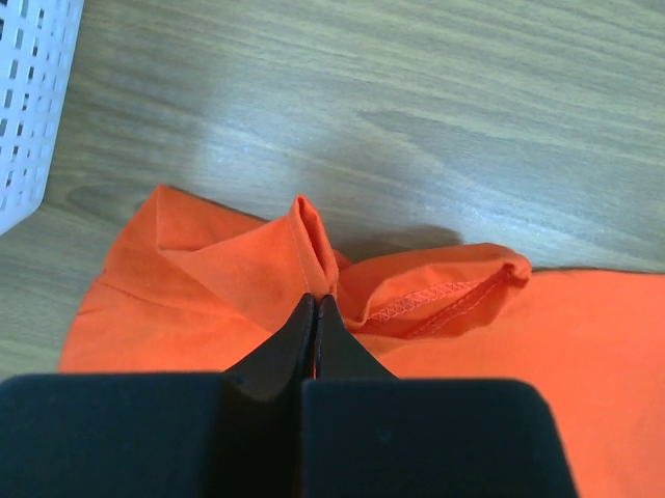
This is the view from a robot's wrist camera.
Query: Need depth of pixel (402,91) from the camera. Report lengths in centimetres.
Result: The range from the camera to pixel (402,91) is 20.7 centimeters.
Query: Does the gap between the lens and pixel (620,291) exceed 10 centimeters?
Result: Yes.
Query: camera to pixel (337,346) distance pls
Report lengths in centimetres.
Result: From where the picture was taken, pixel (337,346) is about 9.5 centimeters away.
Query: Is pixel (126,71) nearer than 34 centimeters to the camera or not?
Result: Yes.
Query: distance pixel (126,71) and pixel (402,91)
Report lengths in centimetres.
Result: The direct distance between pixel (126,71) and pixel (402,91) works out to 13.9 centimeters.
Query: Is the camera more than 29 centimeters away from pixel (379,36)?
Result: No.
